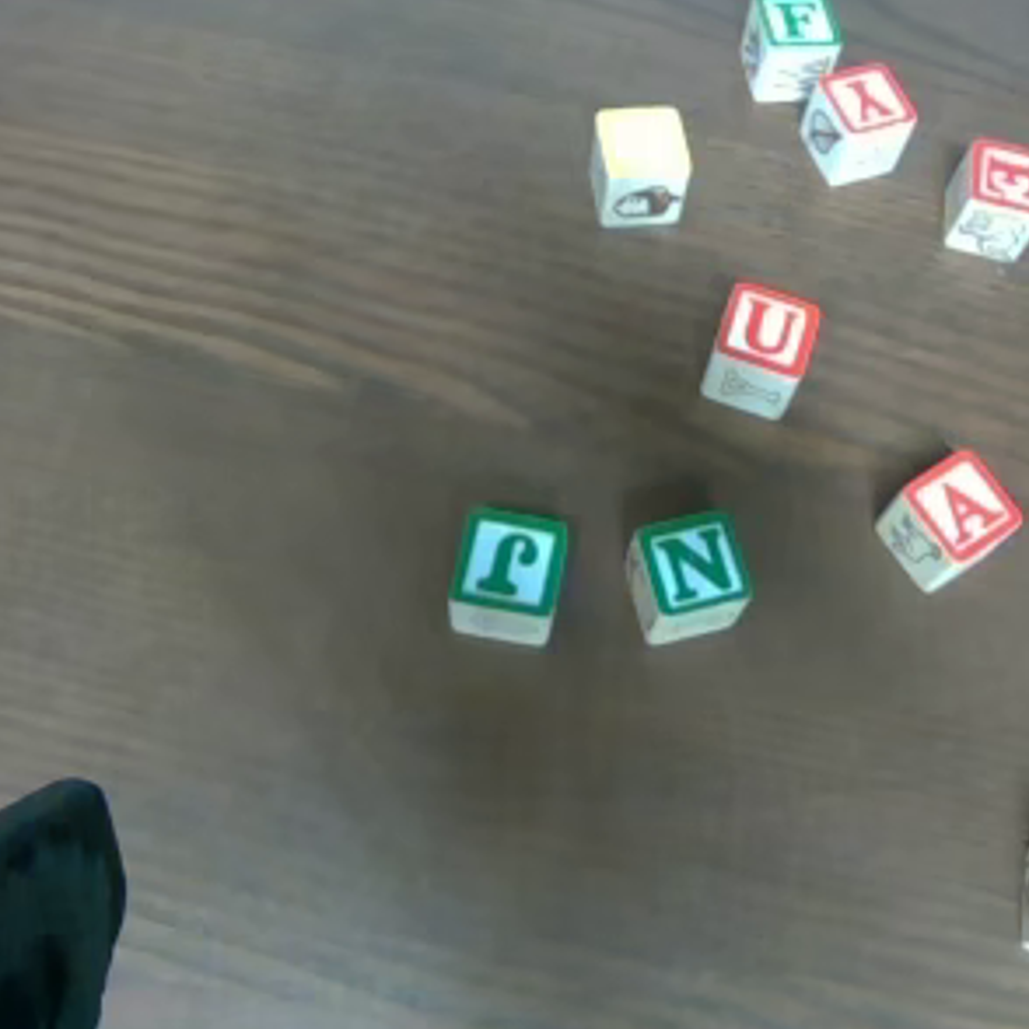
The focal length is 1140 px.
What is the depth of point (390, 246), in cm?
40.5
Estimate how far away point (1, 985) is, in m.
0.081
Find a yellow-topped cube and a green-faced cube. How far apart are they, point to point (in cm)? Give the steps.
Yellow-topped cube: pixel (638, 159), depth ≈ 40.0 cm
Green-faced cube: pixel (505, 582), depth ≈ 32.6 cm
Offset in the image plane ≈ 14.5 cm
Depth offset = 40.0 - 32.6 = 7.4 cm
Total distance = √(offset in the image plane² + depth offset²) = √(14.5² + 7.4²) = 16.3 cm
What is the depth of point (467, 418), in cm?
38.0
